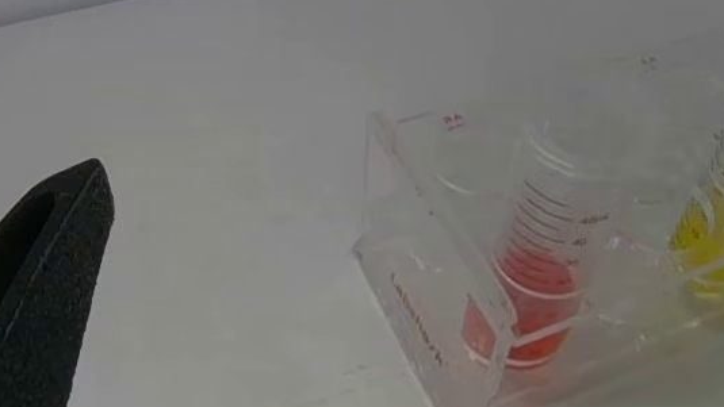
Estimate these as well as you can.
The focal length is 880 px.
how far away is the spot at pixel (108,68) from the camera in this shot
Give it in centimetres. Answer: Approx. 37.6 cm
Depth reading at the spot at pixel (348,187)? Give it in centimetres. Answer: Approx. 34.1 cm
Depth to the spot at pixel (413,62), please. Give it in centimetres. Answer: Approx. 38.8 cm
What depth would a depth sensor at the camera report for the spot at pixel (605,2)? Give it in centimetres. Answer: Approx. 42.2 cm
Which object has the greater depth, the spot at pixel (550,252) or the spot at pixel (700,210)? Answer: The spot at pixel (700,210)
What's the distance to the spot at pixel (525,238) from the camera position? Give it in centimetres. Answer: Approx. 20.9 cm
